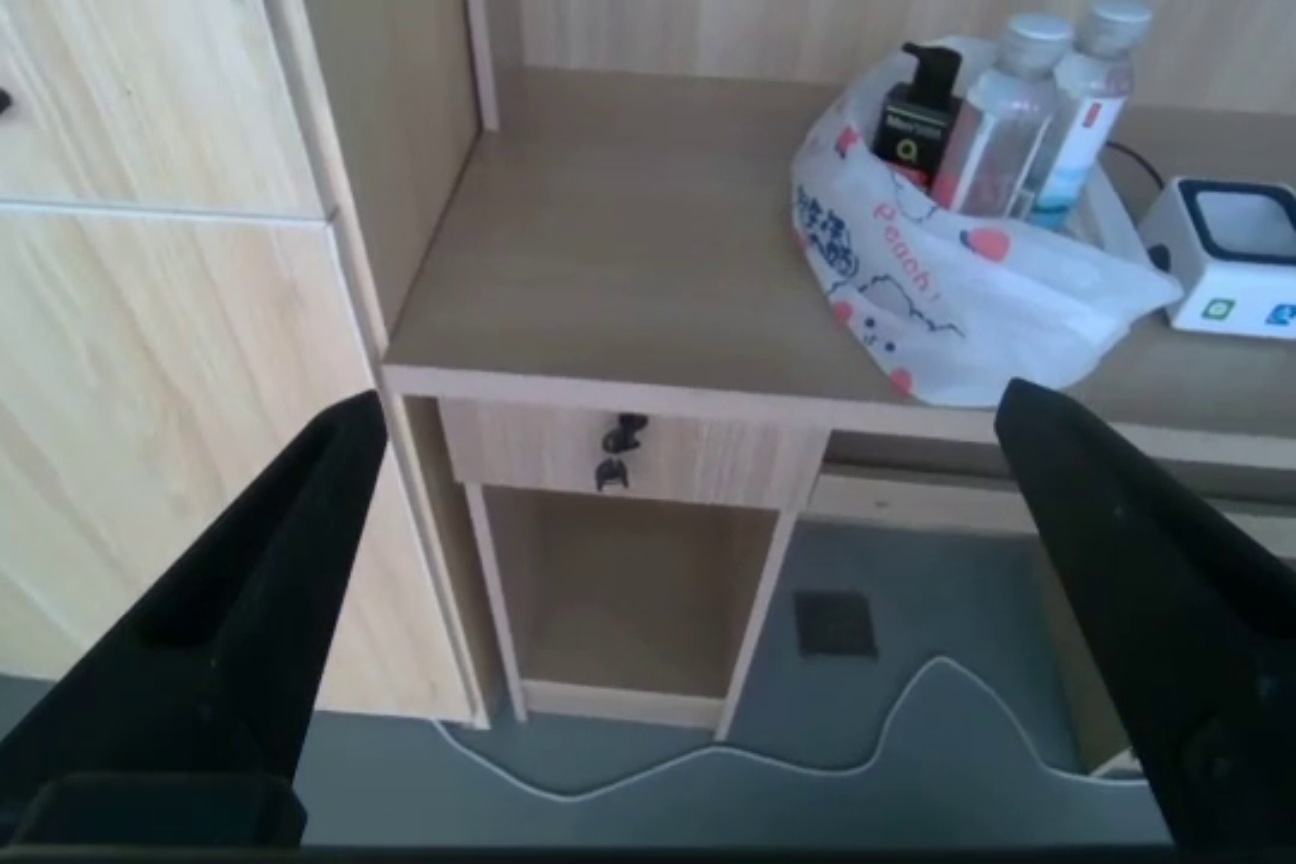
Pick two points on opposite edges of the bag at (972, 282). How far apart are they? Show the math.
Actual span ≈ 24.9 cm
Edges: (806, 141), (1083, 375)
Apparent span = √((1083 - 806)² + (375 - 141)²) = 363 px
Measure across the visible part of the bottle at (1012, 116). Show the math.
Actual span ≈ 5.0 cm
Edges: (966, 96), (1043, 130)
Apparent span = √((1043 - 966)² + (130 - 96)²) = 84 px
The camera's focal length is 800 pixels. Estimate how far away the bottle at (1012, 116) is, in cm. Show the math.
Depth = focal length × actual span / apparent span = 800 × 5.0 / 84 = 47.6 cm
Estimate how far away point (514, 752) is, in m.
0.997
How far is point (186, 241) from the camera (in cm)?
45.6
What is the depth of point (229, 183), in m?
0.426
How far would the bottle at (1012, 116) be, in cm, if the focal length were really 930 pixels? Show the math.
Depth = focal length × actual span / apparent span = 930 × 5.0 / 84 = 55.4 cm
